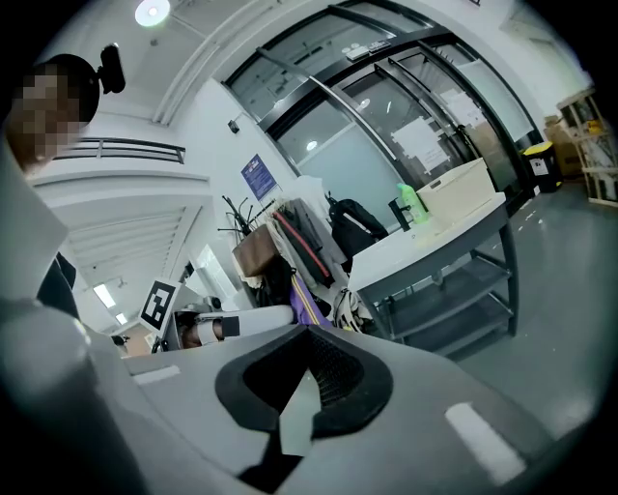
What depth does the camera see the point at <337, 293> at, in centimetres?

127.6 centimetres

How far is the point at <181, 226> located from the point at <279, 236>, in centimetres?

227.6 centimetres

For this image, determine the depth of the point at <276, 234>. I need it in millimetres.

1173 millimetres

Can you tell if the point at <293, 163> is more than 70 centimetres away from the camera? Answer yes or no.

yes

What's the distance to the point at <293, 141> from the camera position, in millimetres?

1630 millimetres

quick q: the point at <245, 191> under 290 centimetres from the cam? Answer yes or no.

yes

